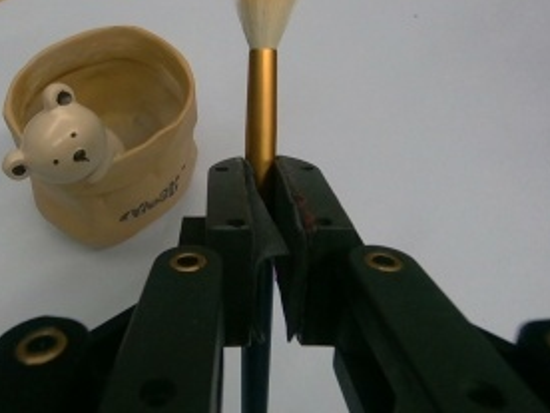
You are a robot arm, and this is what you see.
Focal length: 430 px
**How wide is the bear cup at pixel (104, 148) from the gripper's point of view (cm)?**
I'd say 9.6cm.

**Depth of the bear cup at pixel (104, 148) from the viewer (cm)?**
It's 15.2cm away.

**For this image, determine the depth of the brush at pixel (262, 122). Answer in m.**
Approximately 0.113m.

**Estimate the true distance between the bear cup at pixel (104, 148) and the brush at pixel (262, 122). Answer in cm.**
That's roughly 6.5cm.

